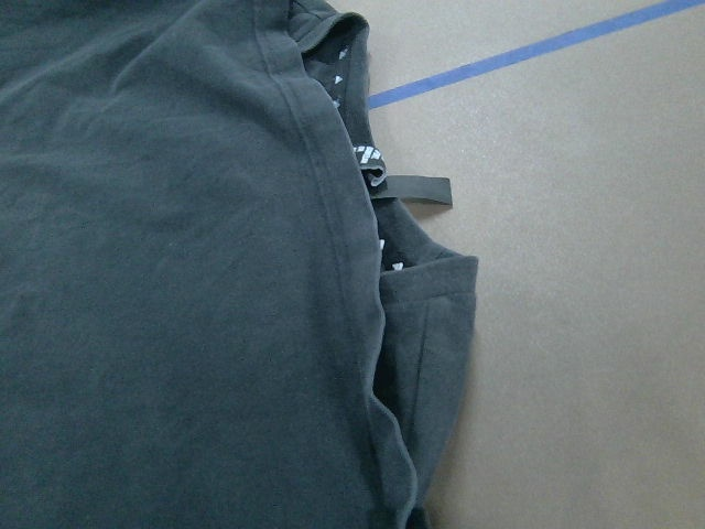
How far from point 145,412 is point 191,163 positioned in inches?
5.26

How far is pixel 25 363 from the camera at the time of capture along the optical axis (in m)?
0.249

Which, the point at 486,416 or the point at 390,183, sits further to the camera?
the point at 390,183

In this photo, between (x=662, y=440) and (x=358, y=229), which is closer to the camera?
(x=662, y=440)

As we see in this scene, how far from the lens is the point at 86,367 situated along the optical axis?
0.789 feet

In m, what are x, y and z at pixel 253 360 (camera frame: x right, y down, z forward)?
(-0.044, 0.043, 0.222)

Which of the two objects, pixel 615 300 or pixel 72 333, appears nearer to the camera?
pixel 615 300

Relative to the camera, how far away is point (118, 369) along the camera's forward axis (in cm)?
23.6

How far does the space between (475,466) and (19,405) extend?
210 mm

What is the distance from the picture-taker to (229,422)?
0.212 m

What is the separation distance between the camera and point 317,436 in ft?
0.661

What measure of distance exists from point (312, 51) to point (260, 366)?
0.663ft

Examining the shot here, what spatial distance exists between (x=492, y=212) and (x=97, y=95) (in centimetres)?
26.5

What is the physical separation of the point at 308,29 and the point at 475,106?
0.121 m

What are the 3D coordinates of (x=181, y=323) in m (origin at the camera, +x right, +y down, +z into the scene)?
(-0.081, 0.028, 0.239)

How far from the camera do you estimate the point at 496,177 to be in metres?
0.248

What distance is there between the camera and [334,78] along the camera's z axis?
299 mm

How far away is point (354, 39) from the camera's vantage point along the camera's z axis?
0.309 meters

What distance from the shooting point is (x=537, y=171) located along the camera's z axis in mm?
245

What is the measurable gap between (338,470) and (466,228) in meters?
0.120

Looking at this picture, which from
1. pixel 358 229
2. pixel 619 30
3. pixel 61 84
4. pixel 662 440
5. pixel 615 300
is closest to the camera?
pixel 662 440

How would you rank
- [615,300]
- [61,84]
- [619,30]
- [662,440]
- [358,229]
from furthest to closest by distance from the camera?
[61,84] > [619,30] > [358,229] > [615,300] > [662,440]

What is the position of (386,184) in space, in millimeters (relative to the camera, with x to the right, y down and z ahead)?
(16, -39, 252)
